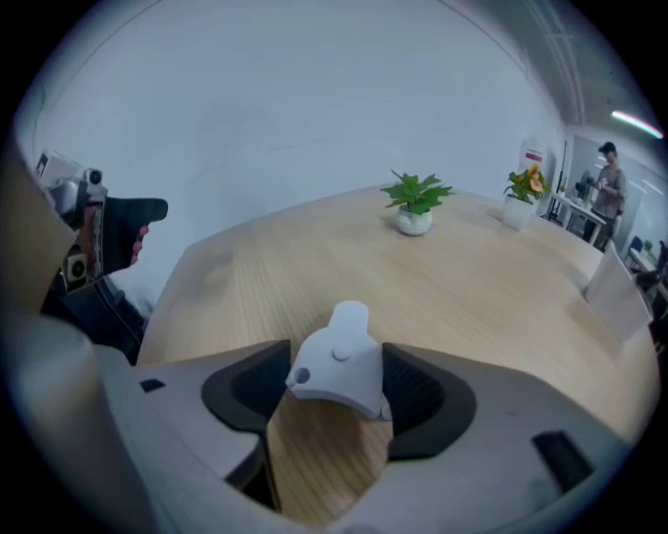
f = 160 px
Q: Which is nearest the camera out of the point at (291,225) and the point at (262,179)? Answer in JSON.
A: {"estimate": "point at (291,225)"}
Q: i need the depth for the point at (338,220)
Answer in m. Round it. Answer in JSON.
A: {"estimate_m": 0.35}
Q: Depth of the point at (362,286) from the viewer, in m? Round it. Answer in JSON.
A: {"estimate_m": 0.18}
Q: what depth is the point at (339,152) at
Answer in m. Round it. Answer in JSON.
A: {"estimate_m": 0.65}
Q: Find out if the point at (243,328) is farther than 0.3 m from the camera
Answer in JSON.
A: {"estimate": false}
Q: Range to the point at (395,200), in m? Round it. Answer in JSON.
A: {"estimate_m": 0.24}
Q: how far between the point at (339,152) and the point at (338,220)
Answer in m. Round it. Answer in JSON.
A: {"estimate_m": 0.52}
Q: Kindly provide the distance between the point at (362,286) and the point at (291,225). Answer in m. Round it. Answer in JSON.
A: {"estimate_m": 0.26}
